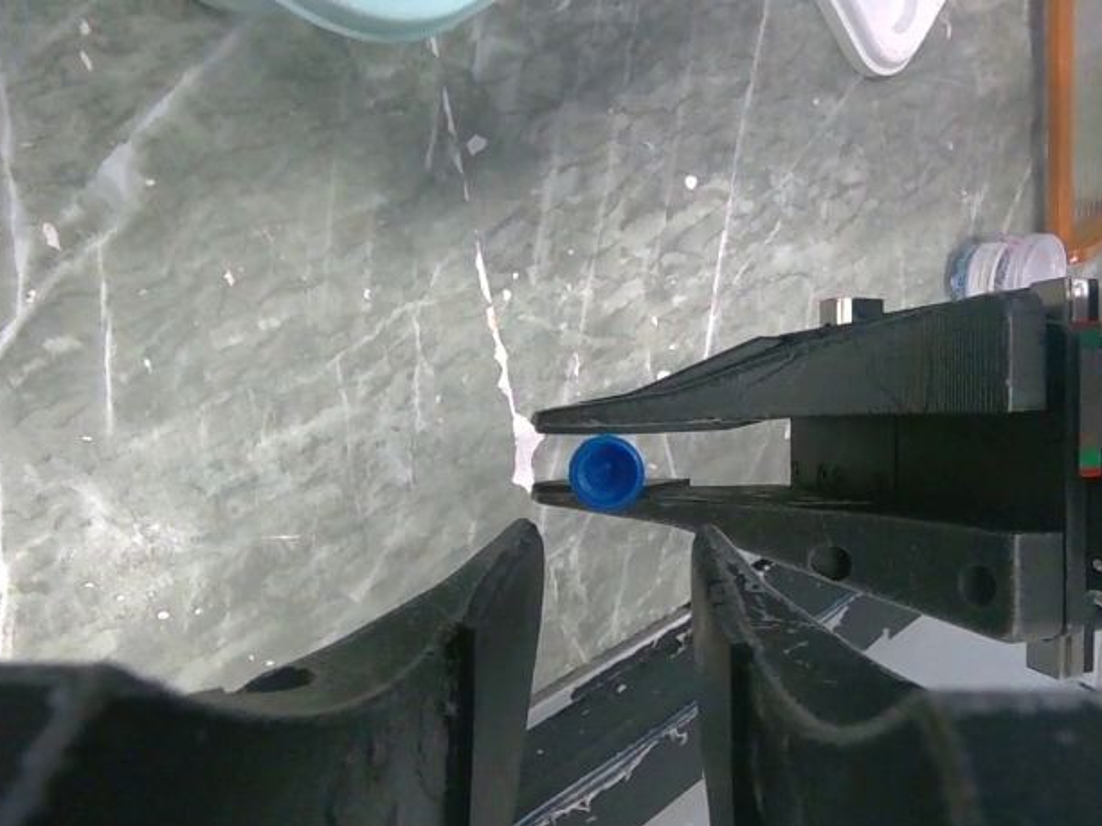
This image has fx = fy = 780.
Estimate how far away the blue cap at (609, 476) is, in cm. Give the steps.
Actual span: about 1.4 cm
Endpoints: (579, 446), (634, 501)
Span in the image = sqrt((634 - 579)^2 + (501 - 446)^2) = 78 px
Depth = focal length * actual span / span in the image = 780 * 1.4 / 78 = 14.0 cm
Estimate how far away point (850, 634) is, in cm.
52.6
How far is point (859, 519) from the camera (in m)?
0.165
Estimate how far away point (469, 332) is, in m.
0.321
